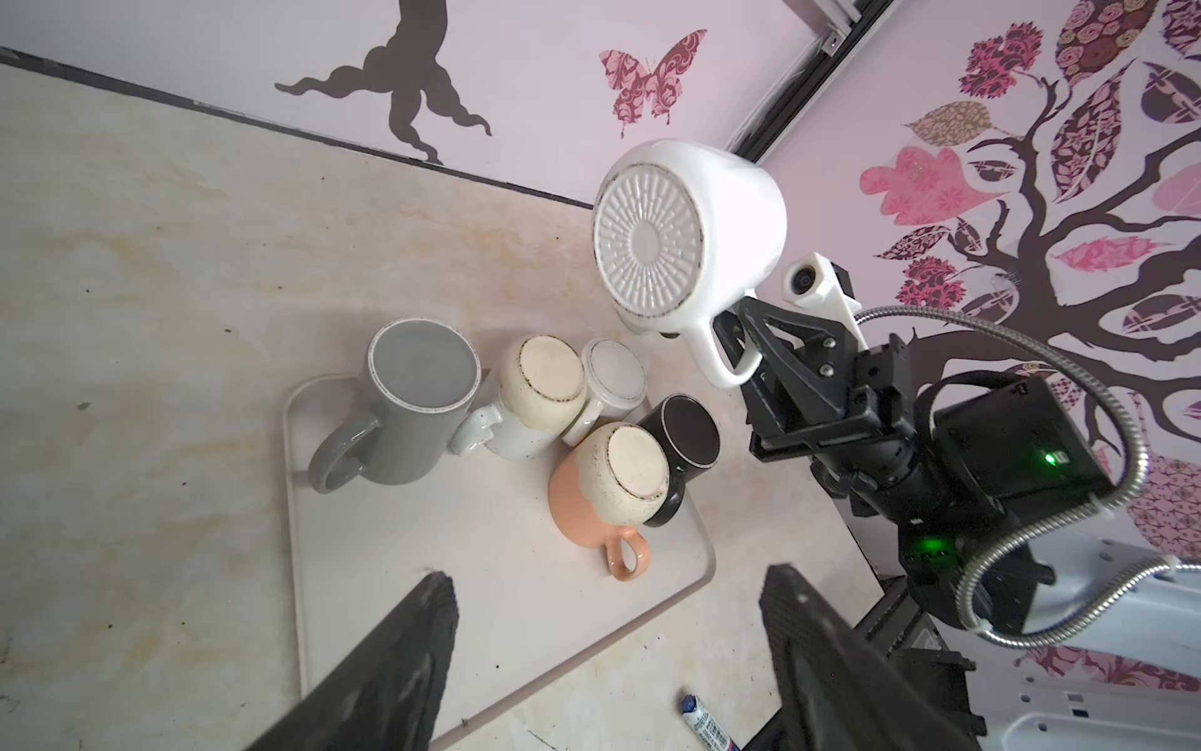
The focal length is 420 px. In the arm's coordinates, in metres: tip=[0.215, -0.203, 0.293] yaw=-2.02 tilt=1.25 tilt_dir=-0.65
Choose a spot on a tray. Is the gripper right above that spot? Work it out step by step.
Tray: pixel (465, 522)
Where the gripper would land: (385, 712)
Offset right in the image ~ 0.025 m
Offset up in the image ~ 0.120 m
Image right, in the arm's axes = (cos(yaw), sin(yaw)) = (cos(-2.02), sin(-2.02)) = (-0.434, -0.901)
Image up, in the arm's axes = (-sin(yaw), cos(yaw)) = (0.901, -0.434)
Move = offset right * image right + offset up * image up = 0.025 * (-0.434, -0.901) + 0.120 * (0.901, -0.434) = (0.097, -0.075) m
New position = tip + move = (0.215, -0.203) + (0.097, -0.075) = (0.312, -0.278) m
Distance to move = sqrt(0.097**2 + (-0.075)**2) = 0.123 m
Lined up (within 0.02 m)? 0.123 >= 0.02, so no
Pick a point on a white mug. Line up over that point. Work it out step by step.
White mug: pixel (535, 389)
Where the gripper would land: (385, 712)
Offset right in the image ~ 0.041 m
Offset up in the image ~ 0.196 m
Image right, in the arm's axes = (cos(yaw), sin(yaw)) = (cos(-2.02), sin(-2.02)) = (-0.434, -0.901)
Image up, in the arm's axes = (-sin(yaw), cos(yaw)) = (0.901, -0.434)
Move = offset right * image right + offset up * image up = 0.041 * (-0.434, -0.901) + 0.196 * (0.901, -0.434) = (0.159, -0.122) m
New position = tip + move = (0.215, -0.203) + (0.159, -0.122) = (0.374, -0.325) m
Distance to move = sqrt(0.159**2 + (-0.122)**2) = 0.200 m
Lined up before the move (within 0.02 m)? 0.200 >= 0.02, so no
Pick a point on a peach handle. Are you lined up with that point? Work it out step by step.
Peach handle: pixel (627, 533)
Where the gripper would land: (385, 712)
Offset right in the image ~ 0.159 m
Offset up in the image ~ 0.119 m
Image right, in the arm's axes = (cos(yaw), sin(yaw)) = (cos(-2.02), sin(-2.02)) = (-0.434, -0.901)
Image up, in the arm's axes = (-sin(yaw), cos(yaw)) = (0.901, -0.434)
Move = offset right * image right + offset up * image up = 0.159 * (-0.434, -0.901) + 0.119 * (0.901, -0.434) = (0.038, -0.195) m
New position = tip + move = (0.215, -0.203) + (0.038, -0.195) = (0.253, -0.398) m
Distance to move = sqrt(0.038**2 + (-0.195)**2) = 0.199 m
Lined up (within 0.02 m)? 0.199 >= 0.02, so no
